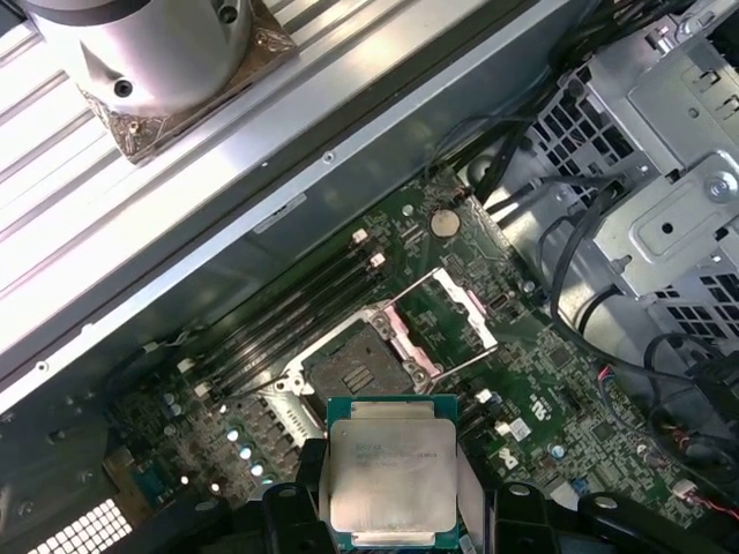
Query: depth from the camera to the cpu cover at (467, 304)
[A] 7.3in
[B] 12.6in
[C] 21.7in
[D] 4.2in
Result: [B]
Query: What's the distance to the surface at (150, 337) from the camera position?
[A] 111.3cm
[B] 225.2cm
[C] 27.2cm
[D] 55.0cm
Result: [C]
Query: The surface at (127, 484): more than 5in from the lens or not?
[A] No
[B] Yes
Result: [B]
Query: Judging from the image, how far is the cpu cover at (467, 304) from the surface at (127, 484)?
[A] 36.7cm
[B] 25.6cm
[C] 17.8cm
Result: [B]
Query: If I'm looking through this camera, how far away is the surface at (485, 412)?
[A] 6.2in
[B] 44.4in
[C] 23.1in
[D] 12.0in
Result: [D]
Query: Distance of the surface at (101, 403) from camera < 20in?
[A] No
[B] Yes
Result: [B]
